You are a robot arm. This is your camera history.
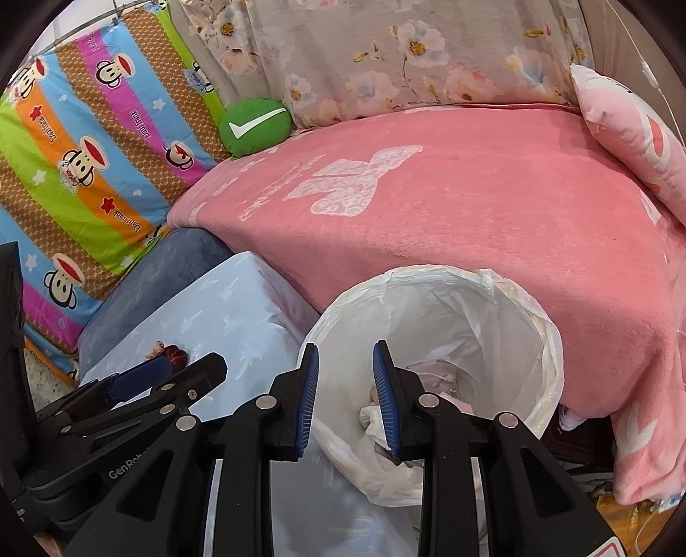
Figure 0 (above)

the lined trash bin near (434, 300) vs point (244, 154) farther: point (244, 154)
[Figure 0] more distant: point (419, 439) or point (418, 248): point (418, 248)
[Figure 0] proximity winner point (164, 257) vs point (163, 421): point (163, 421)
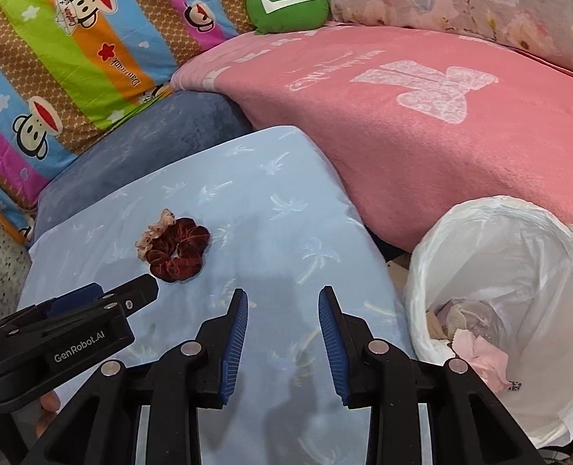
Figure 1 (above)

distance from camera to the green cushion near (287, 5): 82 centimeters
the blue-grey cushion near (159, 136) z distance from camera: 64 centimeters
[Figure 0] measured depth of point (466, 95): 60 centimeters
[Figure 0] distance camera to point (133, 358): 41 centimeters
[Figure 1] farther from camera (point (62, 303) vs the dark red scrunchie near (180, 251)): the dark red scrunchie near (180, 251)
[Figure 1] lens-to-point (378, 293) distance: 22 centimeters
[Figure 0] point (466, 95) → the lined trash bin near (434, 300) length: 73 centimeters
